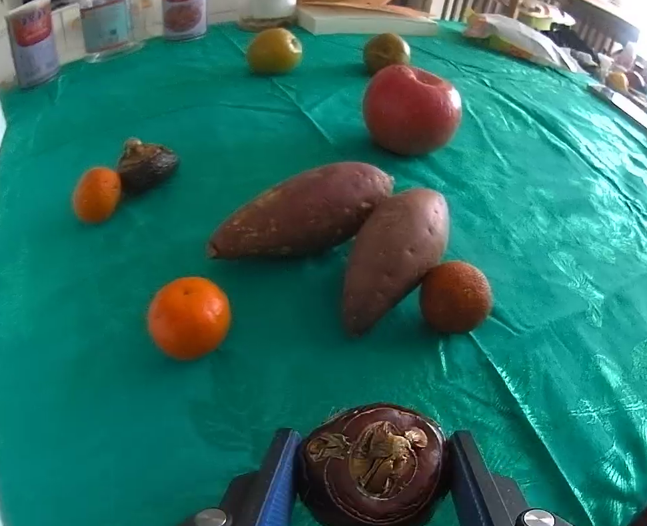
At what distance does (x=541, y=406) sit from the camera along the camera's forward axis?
15.2 cm

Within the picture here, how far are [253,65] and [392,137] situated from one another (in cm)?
19.1

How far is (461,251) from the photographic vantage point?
0.216m

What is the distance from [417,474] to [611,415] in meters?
0.122

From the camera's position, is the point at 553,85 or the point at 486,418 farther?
the point at 553,85

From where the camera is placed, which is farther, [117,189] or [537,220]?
[537,220]

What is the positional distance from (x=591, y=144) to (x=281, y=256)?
0.364m

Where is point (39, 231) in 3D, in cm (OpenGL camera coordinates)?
(-18.0, 2.8, -21.5)

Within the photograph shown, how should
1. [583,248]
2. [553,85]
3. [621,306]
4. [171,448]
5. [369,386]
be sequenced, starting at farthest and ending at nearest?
1. [553,85]
2. [583,248]
3. [621,306]
4. [369,386]
5. [171,448]

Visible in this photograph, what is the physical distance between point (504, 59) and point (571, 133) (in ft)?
0.801

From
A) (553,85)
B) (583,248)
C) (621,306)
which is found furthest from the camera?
(553,85)

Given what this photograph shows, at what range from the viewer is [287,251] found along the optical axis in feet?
0.614

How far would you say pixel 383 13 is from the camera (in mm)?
538

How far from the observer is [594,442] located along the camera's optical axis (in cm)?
13.8

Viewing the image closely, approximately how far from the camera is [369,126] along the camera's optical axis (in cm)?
27.4

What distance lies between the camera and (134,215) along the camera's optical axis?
22.3 centimetres

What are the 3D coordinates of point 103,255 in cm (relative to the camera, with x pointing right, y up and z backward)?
(-11.9, 0.8, -20.1)

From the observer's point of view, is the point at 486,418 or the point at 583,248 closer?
the point at 486,418

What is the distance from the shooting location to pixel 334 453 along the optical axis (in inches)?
4.04

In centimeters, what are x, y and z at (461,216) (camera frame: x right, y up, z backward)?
(8.2, 3.0, -23.7)

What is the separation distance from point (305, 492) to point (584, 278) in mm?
204

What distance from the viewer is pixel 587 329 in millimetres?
183

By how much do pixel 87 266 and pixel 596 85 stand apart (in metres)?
0.722
